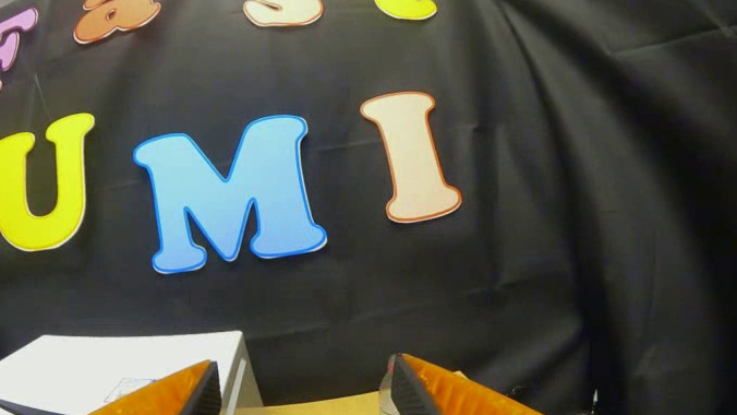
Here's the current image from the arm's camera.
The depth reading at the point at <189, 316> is 60.1 cm.
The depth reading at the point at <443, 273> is 73.1 cm.
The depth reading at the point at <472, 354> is 73.9 cm.
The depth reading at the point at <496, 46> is 77.3 cm.
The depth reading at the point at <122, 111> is 56.7 cm.
